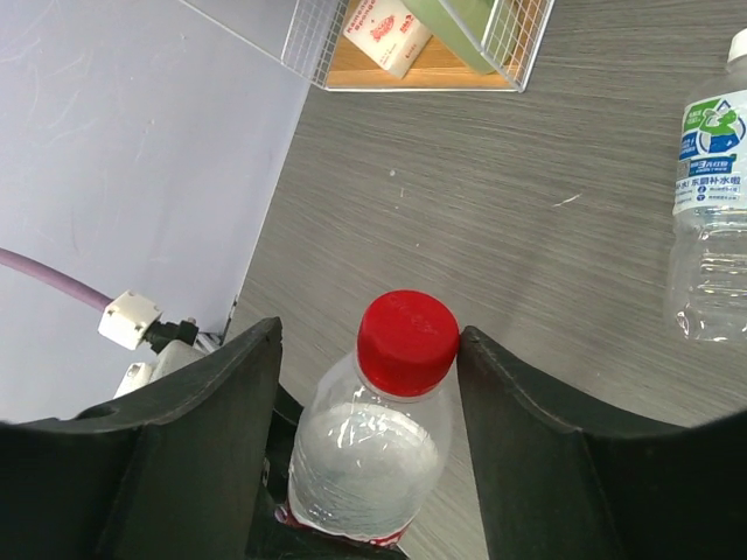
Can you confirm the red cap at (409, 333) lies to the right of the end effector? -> Yes.
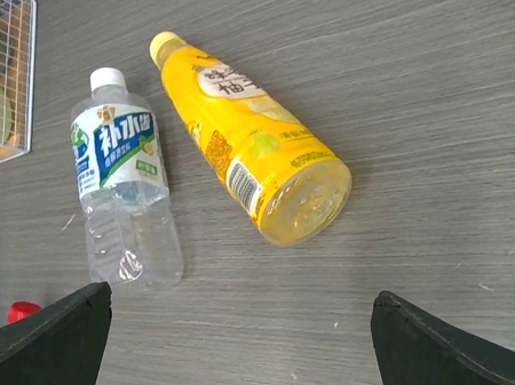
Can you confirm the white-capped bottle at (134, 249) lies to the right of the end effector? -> No.
